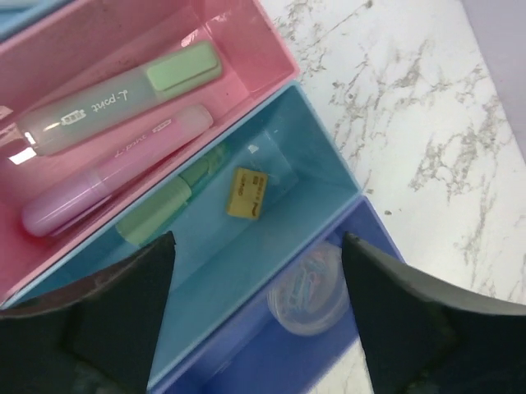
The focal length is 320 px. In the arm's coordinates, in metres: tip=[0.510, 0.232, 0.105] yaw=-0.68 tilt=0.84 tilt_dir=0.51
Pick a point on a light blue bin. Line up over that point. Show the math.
Light blue bin: at (228, 254)
Spot straight below the gripper: (213, 217)
Offset right in the image ≈ 0.007 m
Offset up in the image ≈ -0.024 m
Image right, in the arm's axes = (cos(yaw), sin(yaw)) = (cos(-0.68), sin(-0.68)) = (0.778, -0.629)
Image up, in the arm's axes = (-sin(yaw), cos(yaw)) = (0.629, 0.778)
Move = offset right × image right + offset up × image up = 0.007 × (0.778, -0.629) + (-0.024) × (0.629, 0.778) = (-0.010, -0.023) m
Goal = tip + move = (0.510, 0.232) + (-0.010, -0.023) = (0.500, 0.209) m
Distance to move = √((-0.010)² + (-0.023)²) = 0.025 m
Lined up before moving (within 0.02 m)? 0.025 ≥ 0.02, so no
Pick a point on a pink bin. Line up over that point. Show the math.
Pink bin: at (92, 40)
Spot straight below the gripper: (213, 217)
Offset right in the image ≈ -0.067 m
Offset up in the image ≈ 0.095 m
Image right, in the arm's axes = (cos(yaw), sin(yaw)) = (cos(-0.68), sin(-0.68)) = (0.778, -0.629)
Image up, in the arm's axes = (-sin(yaw), cos(yaw)) = (0.629, 0.778)
Move = offset right × image right + offset up × image up = -0.067 × (0.778, -0.629) + 0.095 × (0.629, 0.778) = (0.008, 0.116) m
Goal = tip + move = (0.510, 0.232) + (0.008, 0.116) = (0.518, 0.348) m
Distance to move = √(0.008² + 0.116²) = 0.116 m
Lined up before moving (within 0.02 m)? 0.116 ≥ 0.02, so no
